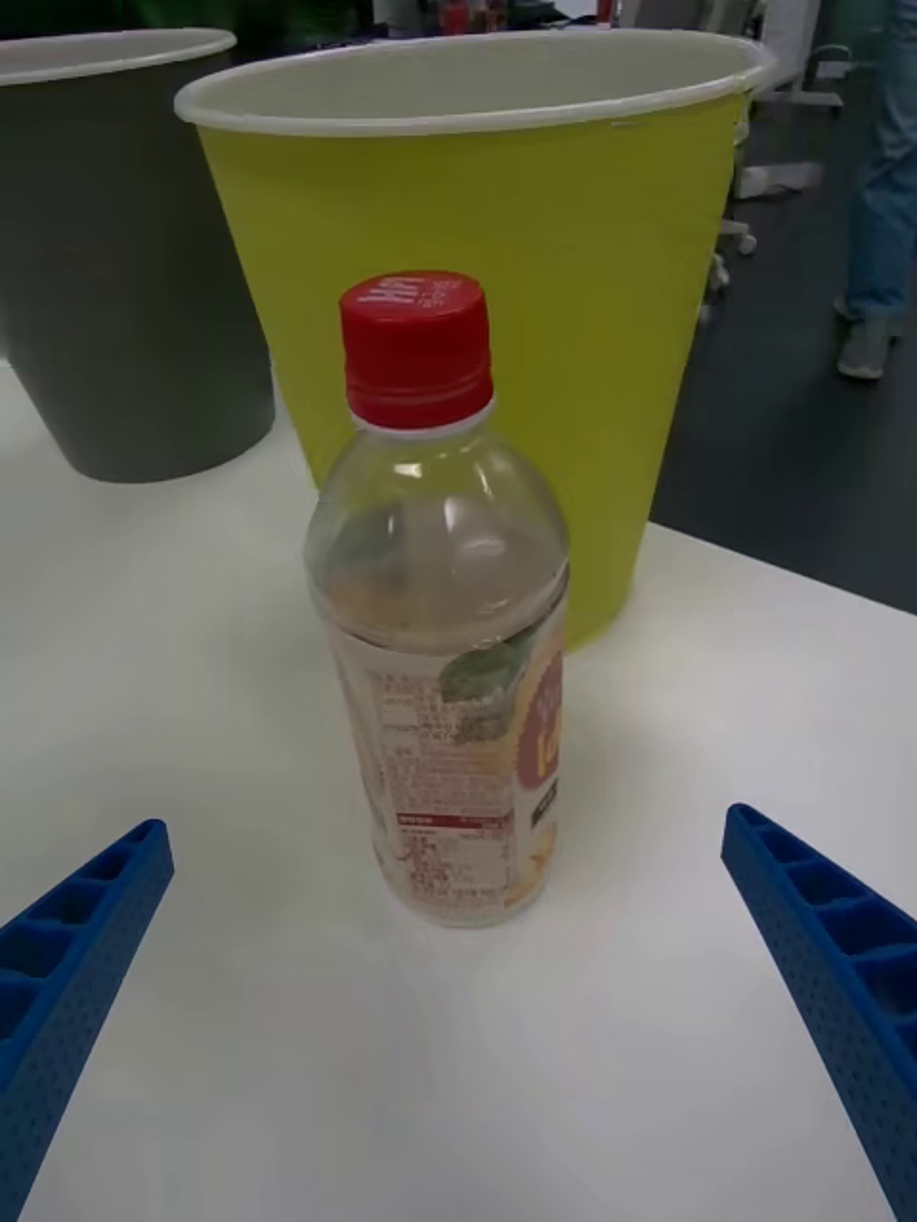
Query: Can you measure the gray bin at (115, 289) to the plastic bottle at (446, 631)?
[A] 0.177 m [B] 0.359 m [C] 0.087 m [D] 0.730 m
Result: [B]
